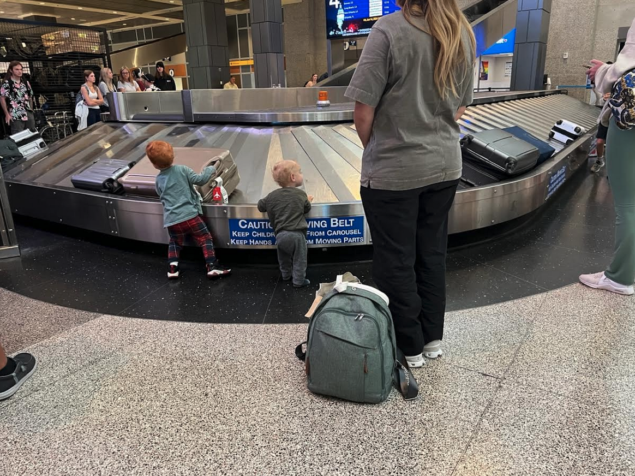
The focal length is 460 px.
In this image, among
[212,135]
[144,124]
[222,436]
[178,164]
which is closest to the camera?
[222,436]

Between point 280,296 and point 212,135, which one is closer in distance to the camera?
point 280,296

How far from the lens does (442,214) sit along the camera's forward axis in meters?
1.96

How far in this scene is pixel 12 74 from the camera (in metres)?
7.38

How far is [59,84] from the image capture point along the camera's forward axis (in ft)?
34.2

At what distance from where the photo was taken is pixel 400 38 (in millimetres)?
1638

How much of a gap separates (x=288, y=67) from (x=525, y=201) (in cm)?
1820

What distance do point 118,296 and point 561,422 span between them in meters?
2.67

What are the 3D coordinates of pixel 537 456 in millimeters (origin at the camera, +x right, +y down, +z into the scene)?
(759, 753, 1570)

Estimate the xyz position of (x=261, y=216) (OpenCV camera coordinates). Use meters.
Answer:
(-0.41, -0.15, 3.35)

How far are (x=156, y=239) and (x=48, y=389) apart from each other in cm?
176

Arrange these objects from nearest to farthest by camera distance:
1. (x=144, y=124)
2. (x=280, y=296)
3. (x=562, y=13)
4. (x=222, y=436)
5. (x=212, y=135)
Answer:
(x=222, y=436) < (x=280, y=296) < (x=212, y=135) < (x=144, y=124) < (x=562, y=13)

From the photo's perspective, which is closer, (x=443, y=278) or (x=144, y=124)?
(x=443, y=278)

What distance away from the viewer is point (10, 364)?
2.10 m

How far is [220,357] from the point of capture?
228 centimetres

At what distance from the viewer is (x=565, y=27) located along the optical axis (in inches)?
572

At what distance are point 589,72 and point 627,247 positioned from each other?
107 centimetres

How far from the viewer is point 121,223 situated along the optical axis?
3805 mm

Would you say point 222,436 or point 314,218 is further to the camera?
point 314,218

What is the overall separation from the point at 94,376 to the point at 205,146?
2770 mm

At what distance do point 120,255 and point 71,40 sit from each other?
9433 mm

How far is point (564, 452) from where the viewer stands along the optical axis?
5.20 ft

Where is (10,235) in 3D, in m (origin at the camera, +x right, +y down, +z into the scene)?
(-2.64, -0.02, 3.92)
